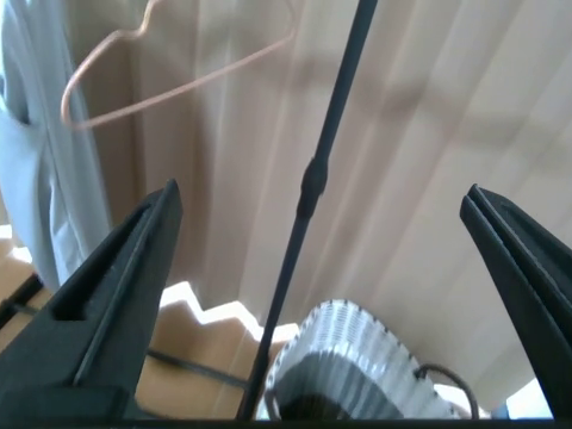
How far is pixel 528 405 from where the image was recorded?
3.296 feet

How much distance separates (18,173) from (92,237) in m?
0.150

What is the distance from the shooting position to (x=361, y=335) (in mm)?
801

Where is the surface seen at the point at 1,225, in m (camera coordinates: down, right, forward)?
(0.037, -0.916, 1.275)

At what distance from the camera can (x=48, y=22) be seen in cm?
39.4

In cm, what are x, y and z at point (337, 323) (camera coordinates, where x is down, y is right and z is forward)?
(23.1, 11.1, 81.8)

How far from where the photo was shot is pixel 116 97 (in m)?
0.846

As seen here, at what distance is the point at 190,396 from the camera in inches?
40.22

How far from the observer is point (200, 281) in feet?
4.017

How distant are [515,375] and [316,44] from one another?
3.226 ft

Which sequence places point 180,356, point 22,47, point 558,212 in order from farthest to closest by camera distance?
1. point 180,356
2. point 558,212
3. point 22,47

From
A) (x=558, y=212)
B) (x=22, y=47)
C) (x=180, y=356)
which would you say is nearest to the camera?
(x=22, y=47)

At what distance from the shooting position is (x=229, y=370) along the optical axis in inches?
42.82

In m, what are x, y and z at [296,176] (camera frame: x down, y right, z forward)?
(-0.091, 0.026, 0.951)

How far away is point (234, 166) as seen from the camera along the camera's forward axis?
96.6 centimetres

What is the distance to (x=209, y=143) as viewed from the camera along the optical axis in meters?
0.934

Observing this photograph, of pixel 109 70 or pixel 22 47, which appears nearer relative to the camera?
pixel 22 47

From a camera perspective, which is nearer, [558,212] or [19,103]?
[19,103]

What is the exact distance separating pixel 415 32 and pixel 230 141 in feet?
1.502

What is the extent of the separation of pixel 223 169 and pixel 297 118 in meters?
0.236

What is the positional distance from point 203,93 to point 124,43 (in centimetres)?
17.6

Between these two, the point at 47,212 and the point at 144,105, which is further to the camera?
the point at 144,105

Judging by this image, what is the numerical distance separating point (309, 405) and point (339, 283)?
304 mm
